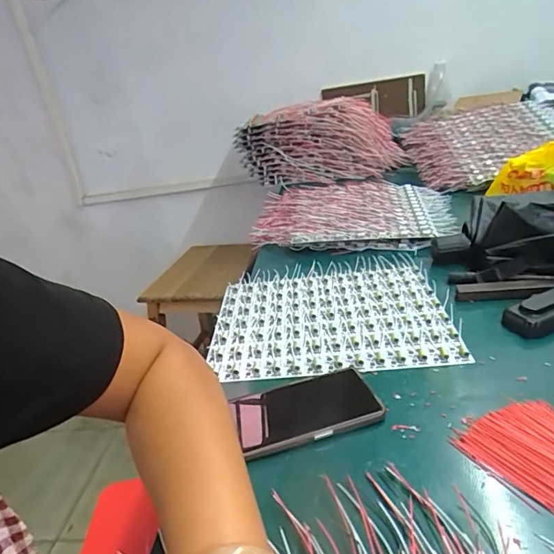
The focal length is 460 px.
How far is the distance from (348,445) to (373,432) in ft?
0.085

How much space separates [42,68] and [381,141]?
40.68 inches

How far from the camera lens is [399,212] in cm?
85.8

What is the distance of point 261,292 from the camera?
2.211 feet

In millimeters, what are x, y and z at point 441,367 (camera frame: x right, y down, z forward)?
(174, 95, 478)

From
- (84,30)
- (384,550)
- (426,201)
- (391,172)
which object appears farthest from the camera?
(84,30)

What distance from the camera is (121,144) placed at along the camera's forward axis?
153.7cm

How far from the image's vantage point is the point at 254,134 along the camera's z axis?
1181 mm

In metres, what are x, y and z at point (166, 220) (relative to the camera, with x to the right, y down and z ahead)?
(-0.391, -0.201, 1.638)

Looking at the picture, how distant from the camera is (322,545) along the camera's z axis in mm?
305

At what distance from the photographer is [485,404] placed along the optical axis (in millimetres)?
416

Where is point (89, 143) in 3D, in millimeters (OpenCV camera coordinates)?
(-612, -437, 1516)

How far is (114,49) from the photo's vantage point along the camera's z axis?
4.582 feet

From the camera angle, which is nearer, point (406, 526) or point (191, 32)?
point (406, 526)

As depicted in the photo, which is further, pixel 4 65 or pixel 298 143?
pixel 4 65

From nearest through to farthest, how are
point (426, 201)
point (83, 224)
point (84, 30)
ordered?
point (426, 201), point (84, 30), point (83, 224)

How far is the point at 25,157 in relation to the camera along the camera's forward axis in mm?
1482

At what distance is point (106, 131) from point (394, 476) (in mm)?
1469

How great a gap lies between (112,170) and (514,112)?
1217 millimetres

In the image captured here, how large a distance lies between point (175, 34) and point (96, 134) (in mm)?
406

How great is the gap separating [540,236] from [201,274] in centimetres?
88.2

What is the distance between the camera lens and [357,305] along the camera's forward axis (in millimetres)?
603

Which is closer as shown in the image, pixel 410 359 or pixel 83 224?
pixel 410 359
